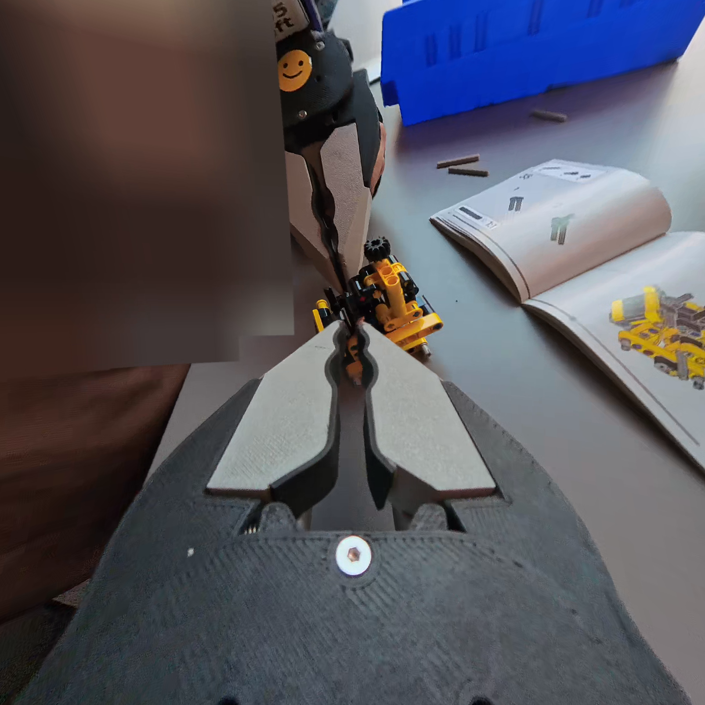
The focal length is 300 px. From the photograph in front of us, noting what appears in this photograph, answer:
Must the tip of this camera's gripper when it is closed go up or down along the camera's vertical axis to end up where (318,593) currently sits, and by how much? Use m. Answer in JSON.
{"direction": "down", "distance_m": 0.051}

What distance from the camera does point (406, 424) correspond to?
0.080m

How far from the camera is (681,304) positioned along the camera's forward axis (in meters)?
0.150

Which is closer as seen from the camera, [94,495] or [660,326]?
[660,326]

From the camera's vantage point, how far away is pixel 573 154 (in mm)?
253

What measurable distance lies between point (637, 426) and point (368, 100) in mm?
227

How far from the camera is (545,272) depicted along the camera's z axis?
0.607 feet

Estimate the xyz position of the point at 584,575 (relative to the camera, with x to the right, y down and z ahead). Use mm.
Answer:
(40, 38, 51)

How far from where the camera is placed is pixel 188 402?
224 millimetres

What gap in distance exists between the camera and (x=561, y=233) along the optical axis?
18.6 centimetres

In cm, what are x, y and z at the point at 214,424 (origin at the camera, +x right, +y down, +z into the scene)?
(-3.7, 1.9, 7.9)

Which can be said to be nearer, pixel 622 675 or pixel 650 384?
pixel 622 675

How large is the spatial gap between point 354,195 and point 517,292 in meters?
0.119

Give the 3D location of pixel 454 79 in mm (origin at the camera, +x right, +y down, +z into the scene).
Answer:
(109, -294, 318)

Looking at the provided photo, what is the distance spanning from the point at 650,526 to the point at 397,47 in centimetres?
42.9

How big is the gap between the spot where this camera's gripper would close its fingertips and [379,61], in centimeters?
59.8

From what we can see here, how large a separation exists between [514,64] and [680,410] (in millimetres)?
359

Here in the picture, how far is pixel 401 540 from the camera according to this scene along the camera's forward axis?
0.052 meters

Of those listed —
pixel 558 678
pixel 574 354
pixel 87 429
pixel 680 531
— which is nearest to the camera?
pixel 558 678

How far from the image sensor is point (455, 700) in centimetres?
3.6

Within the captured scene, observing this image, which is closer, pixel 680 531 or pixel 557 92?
pixel 680 531

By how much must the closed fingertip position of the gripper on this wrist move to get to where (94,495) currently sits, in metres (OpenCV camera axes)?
(-0.185, 0.116, 0.059)

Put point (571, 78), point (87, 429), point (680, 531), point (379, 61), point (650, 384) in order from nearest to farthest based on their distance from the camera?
point (680, 531) < point (650, 384) < point (87, 429) < point (571, 78) < point (379, 61)

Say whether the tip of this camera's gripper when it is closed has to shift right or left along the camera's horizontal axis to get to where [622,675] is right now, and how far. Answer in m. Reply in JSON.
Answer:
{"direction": "right", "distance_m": 0.036}

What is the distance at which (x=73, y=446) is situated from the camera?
19.2 centimetres

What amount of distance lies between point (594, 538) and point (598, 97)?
387mm

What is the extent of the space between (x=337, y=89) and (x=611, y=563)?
0.273 meters
